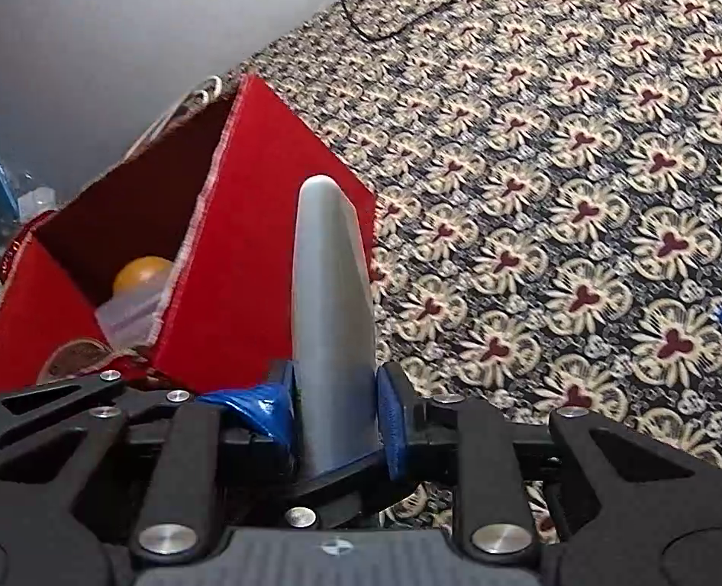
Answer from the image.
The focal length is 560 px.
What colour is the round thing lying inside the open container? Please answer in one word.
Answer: Orange
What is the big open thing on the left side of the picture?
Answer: It is an open red box with a few items inside.
The point at (335, 301) — depth? Give it in m.
Answer: 0.118
how far apart the red box at (256, 240) and the point at (335, 301)
Give it in m.
Answer: 0.133
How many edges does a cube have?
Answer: A cube has 12 edges.
Of the two, the spot at (633, 157) and the spot at (37, 8), which one is farther back?
Answer: spot at (37, 8)
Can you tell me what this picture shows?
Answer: A black gripper holds a long, pale, round-tipped object in front of an open red box, on a dark fabric with a repeating cream and red floral pattern.
Now find how far the spot at (287, 40) is from the spot at (37, 8). Give it in m.
Answer: 0.378
